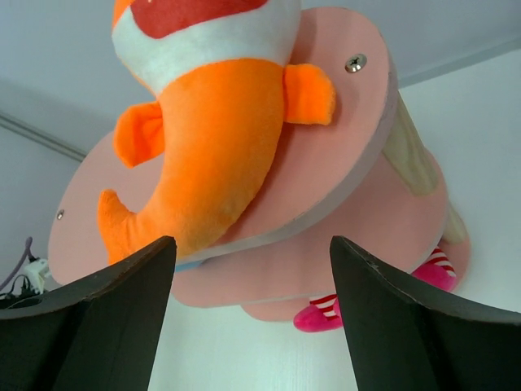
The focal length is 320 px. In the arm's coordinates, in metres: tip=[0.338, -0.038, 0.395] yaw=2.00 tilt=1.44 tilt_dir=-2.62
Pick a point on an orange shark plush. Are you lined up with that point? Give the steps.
Orange shark plush: pixel (210, 59)
Where the gripper would land if lowered straight down: (424, 332)
Error right in the image ≈ 0.007 m (as if seen from straight overhead; perspective puts the point's pixel left of the landing spot)
Error up in the image ≈ 0.079 m
Image right, in the arm's axes = (cos(yaw), sin(yaw)) = (cos(2.00), sin(2.00)) = (-0.416, 0.909)
Image up, in the arm's axes = (-sin(yaw), cos(yaw)) = (-0.909, -0.416)
Move = error right · image right + error up · image up = 0.007 · (-0.416, 0.909) + 0.079 · (-0.909, -0.416) = (-0.075, -0.027) m
Goal = tip + move = (0.338, -0.038) + (-0.075, -0.027) = (0.263, -0.065) m
Distance to move = √((-0.075)² + (-0.027)²) = 0.080 m
Lined up (within 0.02 m)? 0.080 ≥ 0.02, so no
